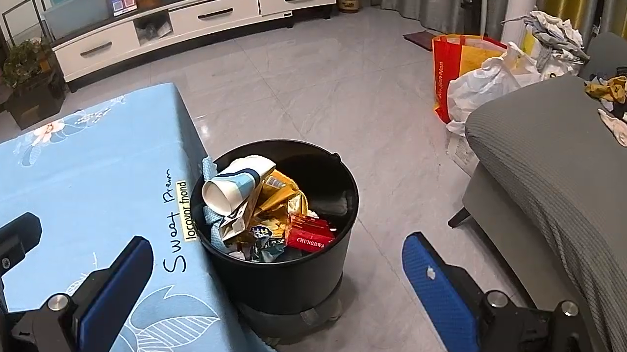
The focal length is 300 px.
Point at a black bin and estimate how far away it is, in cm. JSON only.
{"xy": [279, 269], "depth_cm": 30.7}
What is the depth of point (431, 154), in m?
1.005
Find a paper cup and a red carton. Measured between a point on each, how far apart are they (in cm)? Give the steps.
Paper cup: pixel (231, 189), depth ≈ 37.1 cm
Red carton: pixel (309, 233), depth ≈ 34.4 cm
Difference in the image plane ≈ 10.7 cm
Depth difference = 37.1 - 34.4 = 2.7 cm
Straight-line distance = √(difference in the image plane² + depth difference²) = √(10.7² + 2.7²) = 11.0 cm
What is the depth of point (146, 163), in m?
0.468
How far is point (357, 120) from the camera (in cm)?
119.8
